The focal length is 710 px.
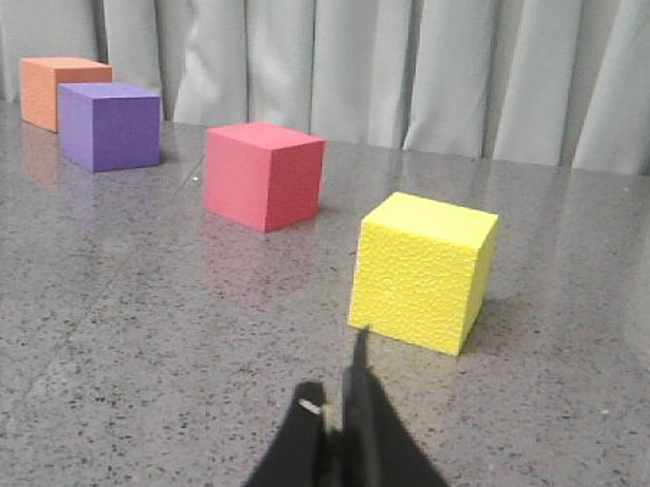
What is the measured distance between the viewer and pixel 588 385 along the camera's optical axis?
1.132ft

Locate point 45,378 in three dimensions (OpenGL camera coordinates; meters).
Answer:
(-0.118, -0.057, -0.300)

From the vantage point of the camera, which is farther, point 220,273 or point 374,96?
point 374,96

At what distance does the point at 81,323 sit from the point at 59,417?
0.075m

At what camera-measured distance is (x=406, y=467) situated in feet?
0.279

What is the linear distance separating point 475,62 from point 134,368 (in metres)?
0.542

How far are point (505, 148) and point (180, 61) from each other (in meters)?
0.364

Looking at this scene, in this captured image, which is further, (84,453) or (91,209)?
(91,209)

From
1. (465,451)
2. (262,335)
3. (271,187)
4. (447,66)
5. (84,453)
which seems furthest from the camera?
(447,66)

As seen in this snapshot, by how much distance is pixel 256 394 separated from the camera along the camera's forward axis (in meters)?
0.306

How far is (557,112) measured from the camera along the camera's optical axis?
75.5cm

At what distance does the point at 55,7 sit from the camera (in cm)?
72.5

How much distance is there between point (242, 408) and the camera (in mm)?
295

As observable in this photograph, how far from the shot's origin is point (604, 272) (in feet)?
1.610

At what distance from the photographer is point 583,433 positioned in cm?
30.7

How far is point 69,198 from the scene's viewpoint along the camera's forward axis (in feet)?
1.669

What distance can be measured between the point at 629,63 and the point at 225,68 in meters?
0.419

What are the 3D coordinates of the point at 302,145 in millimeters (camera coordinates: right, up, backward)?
(-16, 68, -492)

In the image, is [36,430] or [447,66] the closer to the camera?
[36,430]

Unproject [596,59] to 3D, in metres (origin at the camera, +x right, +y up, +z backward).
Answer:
(0.284, 0.193, -0.745)

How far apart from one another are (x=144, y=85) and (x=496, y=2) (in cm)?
37.6

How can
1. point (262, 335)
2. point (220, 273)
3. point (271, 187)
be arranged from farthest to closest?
point (271, 187) > point (220, 273) > point (262, 335)

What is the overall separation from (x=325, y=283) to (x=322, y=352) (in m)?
0.082
